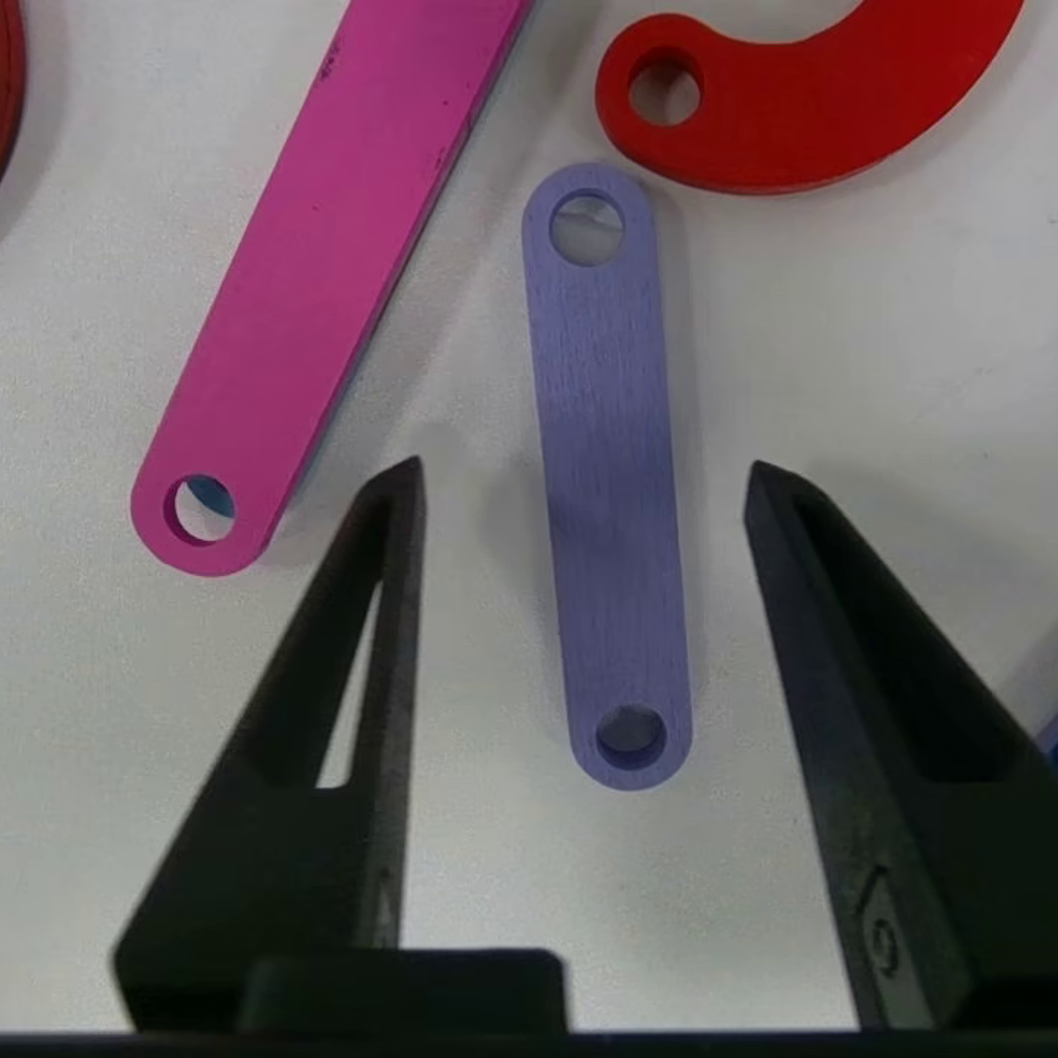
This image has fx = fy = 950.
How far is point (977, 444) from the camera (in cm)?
13.5
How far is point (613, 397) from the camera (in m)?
0.13
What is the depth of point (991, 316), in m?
0.13
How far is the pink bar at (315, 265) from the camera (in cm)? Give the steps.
Actual size: about 2.0 cm
Edge pixels: (246, 232), (387, 300)
Size in pixels = sqrt((387 - 246)^2 + (300 - 232)^2) = 157 px
Depth = focal length * actual size / size in pixels = 950 * 2.0 / 157 = 12.1 cm
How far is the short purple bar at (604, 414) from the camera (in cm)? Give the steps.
Actual size: about 8.7 cm
Edge pixels: (584, 163), (634, 789)
Size in pixels = sqrt((634 - 584)^2 + (789 - 163)^2) = 628 px
Depth = focal length * actual size / size in pixels = 950 * 8.7 / 628 = 13.2 cm
